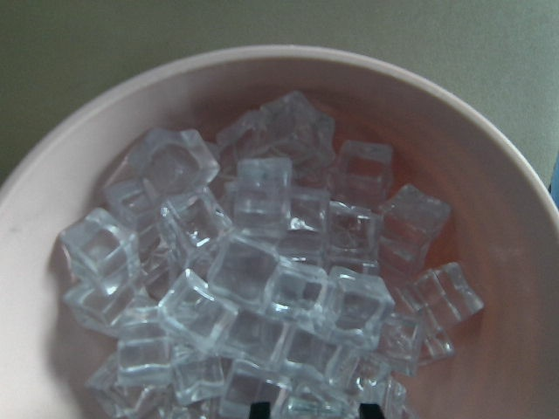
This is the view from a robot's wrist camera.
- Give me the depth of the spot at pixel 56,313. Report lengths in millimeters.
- Roughly 161 millimeters
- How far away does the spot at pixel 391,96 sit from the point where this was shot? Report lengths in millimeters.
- Roughly 130 millimeters
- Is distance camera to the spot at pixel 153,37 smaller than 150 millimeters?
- No
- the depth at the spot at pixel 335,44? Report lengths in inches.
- Roughly 8.5 inches
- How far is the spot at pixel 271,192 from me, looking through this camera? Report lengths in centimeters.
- Roughly 15.6 centimeters
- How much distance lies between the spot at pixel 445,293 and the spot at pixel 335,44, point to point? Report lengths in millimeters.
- Roughly 137 millimeters
